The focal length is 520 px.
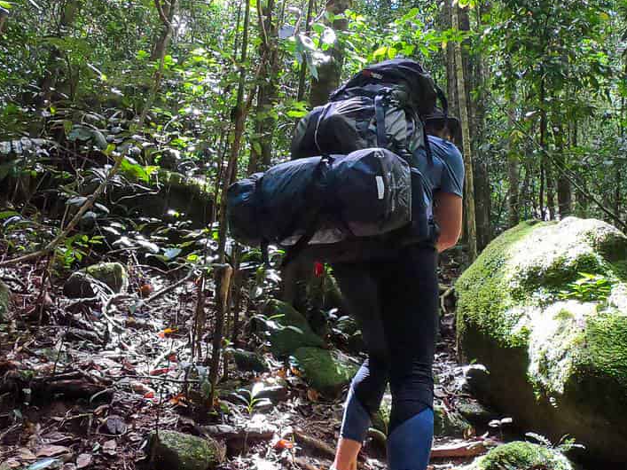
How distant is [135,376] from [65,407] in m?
0.50

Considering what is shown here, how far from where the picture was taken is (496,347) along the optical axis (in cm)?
422

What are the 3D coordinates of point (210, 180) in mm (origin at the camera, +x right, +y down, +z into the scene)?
(-1005, -559, 5331)

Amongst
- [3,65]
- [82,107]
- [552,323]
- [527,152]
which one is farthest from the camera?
[527,152]

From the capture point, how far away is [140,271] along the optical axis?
543 centimetres

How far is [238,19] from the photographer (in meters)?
3.41

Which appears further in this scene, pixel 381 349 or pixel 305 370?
pixel 305 370

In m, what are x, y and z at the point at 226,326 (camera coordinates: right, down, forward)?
(-0.56, 0.60, 3.61)

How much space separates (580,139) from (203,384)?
10602mm

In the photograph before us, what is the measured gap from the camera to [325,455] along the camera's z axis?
317 cm

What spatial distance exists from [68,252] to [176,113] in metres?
1.74

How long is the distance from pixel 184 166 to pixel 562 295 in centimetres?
417

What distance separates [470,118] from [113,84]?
6.97 meters

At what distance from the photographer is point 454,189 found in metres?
2.49

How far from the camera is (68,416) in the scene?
2768 mm

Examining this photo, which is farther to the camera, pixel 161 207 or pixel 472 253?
pixel 472 253

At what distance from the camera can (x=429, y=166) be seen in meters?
2.39

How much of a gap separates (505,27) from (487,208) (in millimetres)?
4037

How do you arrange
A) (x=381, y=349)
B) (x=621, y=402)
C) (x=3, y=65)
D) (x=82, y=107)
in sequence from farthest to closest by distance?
(x=3, y=65)
(x=82, y=107)
(x=621, y=402)
(x=381, y=349)

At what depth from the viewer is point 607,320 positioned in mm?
3368

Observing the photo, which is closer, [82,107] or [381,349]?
[381,349]

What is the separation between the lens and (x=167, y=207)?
21.6 feet

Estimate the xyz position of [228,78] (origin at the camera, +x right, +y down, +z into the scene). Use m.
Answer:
(-0.51, -0.96, 3.20)
